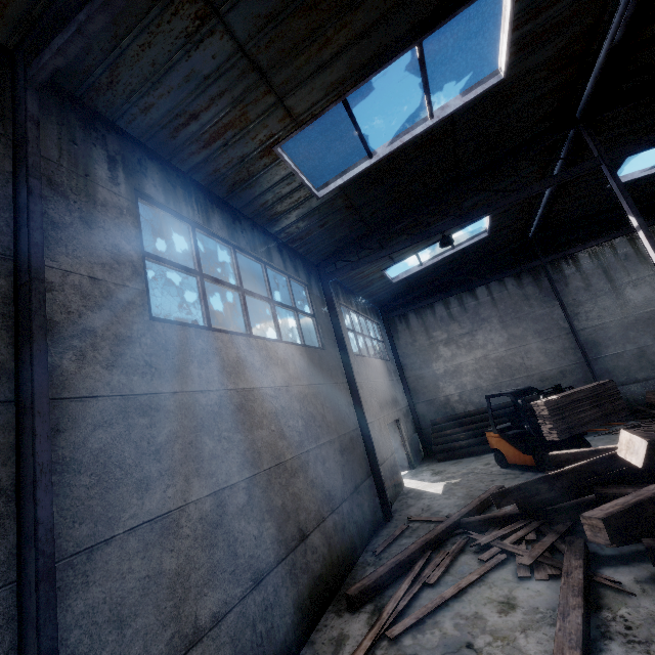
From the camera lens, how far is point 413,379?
17.1 metres

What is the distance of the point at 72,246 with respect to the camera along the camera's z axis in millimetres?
3641

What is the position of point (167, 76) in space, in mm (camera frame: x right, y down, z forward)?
(-2214, -3473, 4527)

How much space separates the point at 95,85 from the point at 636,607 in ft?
31.1

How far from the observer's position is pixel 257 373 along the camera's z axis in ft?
19.6

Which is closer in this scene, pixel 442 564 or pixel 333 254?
pixel 442 564

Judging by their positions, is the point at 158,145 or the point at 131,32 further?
the point at 158,145

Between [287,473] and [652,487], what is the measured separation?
16.5ft

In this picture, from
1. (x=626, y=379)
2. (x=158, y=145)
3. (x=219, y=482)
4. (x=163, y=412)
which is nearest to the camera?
(x=163, y=412)

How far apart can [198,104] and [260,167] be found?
1643 mm

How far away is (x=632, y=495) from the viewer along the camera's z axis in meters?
3.81

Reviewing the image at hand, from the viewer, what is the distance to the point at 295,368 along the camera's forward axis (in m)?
7.32

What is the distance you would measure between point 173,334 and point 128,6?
3.86 m

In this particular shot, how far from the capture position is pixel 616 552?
5.07 meters

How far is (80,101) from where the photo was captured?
440 centimetres

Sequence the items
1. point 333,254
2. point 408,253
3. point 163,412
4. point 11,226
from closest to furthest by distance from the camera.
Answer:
1. point 11,226
2. point 163,412
3. point 333,254
4. point 408,253

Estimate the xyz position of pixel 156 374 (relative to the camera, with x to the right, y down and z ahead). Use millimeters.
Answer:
(-2126, 578, 4062)

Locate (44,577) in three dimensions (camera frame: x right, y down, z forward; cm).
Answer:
(-205, 182, 238)

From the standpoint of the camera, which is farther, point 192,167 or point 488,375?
point 488,375

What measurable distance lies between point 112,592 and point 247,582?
6.12 feet

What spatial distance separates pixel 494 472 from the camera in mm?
10625

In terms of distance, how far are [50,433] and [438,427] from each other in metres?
14.6

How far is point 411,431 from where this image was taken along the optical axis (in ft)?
51.2
